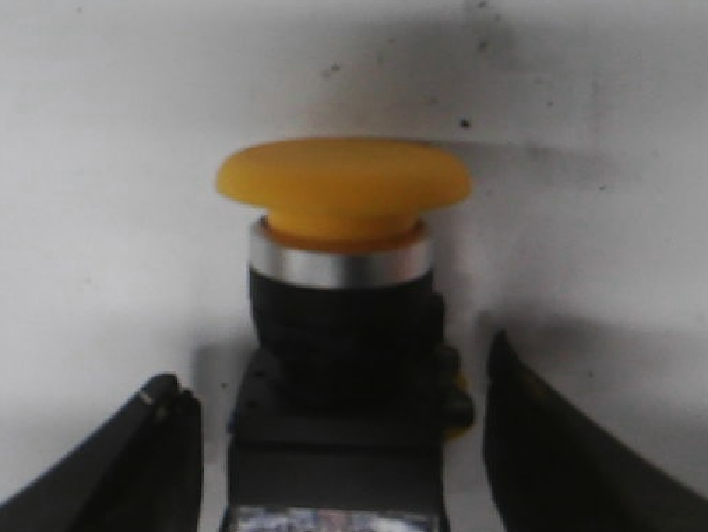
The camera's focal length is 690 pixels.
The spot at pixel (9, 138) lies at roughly 12.2 cm from the camera.
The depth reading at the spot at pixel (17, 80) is 12.0 cm.
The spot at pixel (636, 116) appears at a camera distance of 11.9 cm.
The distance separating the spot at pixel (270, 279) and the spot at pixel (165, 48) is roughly 4.8 cm.
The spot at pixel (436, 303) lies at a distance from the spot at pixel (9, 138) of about 8.2 cm.
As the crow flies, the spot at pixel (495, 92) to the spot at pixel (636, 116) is 2.4 cm.
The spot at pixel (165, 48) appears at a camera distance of 11.8 cm.
